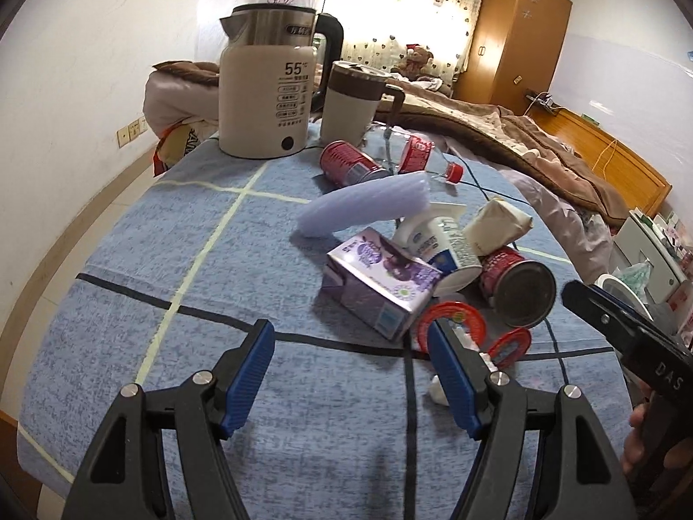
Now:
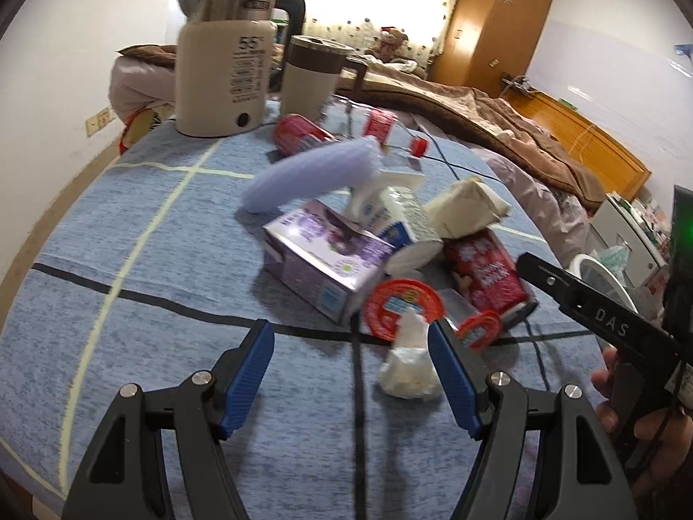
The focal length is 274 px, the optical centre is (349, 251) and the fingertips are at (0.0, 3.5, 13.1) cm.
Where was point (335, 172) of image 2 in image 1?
[390, 204]
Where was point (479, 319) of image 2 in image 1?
[511, 336]
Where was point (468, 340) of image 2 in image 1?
[501, 355]
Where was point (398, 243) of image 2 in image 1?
[445, 269]
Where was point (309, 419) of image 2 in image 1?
[368, 426]
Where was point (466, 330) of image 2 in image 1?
[499, 346]
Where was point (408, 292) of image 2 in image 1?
[457, 314]
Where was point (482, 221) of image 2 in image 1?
[507, 236]
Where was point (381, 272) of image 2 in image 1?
[430, 295]
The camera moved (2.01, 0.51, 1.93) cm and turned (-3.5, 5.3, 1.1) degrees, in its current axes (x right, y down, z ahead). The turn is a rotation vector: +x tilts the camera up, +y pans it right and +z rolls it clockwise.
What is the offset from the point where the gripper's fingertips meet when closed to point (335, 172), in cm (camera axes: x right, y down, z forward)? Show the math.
In image 1: (390, 204)
Lens distortion: small
Without the rotation = (390, 204) rotated by (3.5, -5.3, -1.1) degrees = (364, 187)
Parallax in x = 364 - 335 = 29 px
Pixels from centre = 364 - 349 = 15 px
Depth = (focal length * move right - pixels from centre * move ahead) / parallax = (274 * 2.01 - 15 * 1.93) / 29 = (550.74 - 28.95) / 29 = 521.79 / 29 = 18.0 cm
Right of the camera: about -0.9 cm
Down from the camera: about -5.4 cm
Offset = (right, down, depth) - fingertips = (-0.9, -5.4, 18.0) - (0.0, 3.5, 13.1) = (-0.9, -8.9, 4.9) cm
Would closing now pinch that exact spot? no
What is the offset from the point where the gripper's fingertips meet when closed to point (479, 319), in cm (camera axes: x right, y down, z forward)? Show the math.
In image 1: (511, 336)
Lens distortion: too large to triangulate
Depth: about 14.6 cm
Right of the camera: about 7.7 cm
Down from the camera: about 4.0 cm
Offset = (right, down, depth) - fingertips = (7.7, 4.0, 14.6) - (0.0, 3.5, 13.1) = (7.7, 0.5, 1.5) cm
Would closing now pinch that exact spot? no
